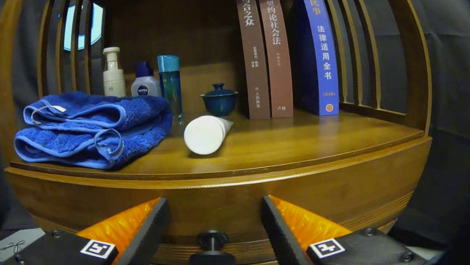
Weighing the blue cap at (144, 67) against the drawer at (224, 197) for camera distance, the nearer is the drawer.
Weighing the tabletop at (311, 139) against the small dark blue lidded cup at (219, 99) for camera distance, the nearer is the tabletop.
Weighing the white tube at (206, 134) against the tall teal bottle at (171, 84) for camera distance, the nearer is the white tube.
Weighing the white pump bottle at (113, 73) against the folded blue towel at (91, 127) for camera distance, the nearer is the folded blue towel.
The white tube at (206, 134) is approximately 3.7 centimetres in width.
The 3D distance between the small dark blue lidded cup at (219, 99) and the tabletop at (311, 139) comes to 20.6 centimetres.
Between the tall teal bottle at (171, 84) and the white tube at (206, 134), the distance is 20.2 centimetres.
